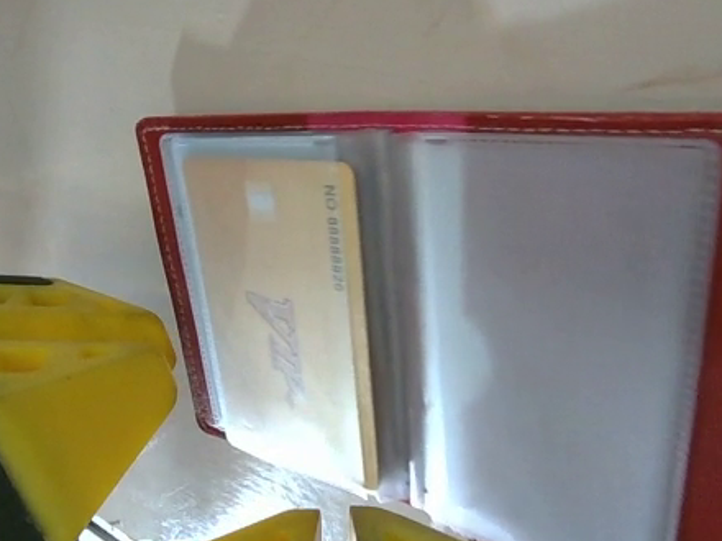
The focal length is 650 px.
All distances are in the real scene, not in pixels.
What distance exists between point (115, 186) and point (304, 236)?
0.092 m

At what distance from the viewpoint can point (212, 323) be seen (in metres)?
0.182

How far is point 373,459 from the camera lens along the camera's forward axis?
0.163 m

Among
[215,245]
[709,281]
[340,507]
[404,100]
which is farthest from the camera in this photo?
[340,507]

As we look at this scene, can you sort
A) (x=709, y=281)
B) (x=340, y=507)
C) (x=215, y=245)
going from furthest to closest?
(x=340, y=507)
(x=215, y=245)
(x=709, y=281)

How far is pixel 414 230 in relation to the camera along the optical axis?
0.140 meters

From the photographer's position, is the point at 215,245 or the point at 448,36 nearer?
the point at 448,36

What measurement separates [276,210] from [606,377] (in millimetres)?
81

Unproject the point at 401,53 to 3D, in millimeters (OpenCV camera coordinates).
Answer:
(8, -44, 134)

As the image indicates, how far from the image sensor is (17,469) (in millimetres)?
109

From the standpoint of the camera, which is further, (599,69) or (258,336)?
(258,336)

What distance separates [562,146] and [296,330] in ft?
0.251

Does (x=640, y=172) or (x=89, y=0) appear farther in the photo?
(x=89, y=0)

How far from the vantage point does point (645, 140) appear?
112 millimetres

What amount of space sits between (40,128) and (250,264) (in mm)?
115

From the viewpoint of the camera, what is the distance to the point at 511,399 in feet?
0.477

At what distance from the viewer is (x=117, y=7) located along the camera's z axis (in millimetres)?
180

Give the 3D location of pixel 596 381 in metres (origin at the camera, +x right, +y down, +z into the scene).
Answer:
(0.048, 0.023, 0.132)

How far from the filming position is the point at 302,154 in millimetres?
144

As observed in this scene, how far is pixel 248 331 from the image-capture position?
17.3 cm

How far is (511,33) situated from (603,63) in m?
0.017

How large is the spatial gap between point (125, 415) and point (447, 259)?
7.4 cm

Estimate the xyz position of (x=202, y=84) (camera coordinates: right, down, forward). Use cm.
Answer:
(-4.2, -4.9, 17.0)
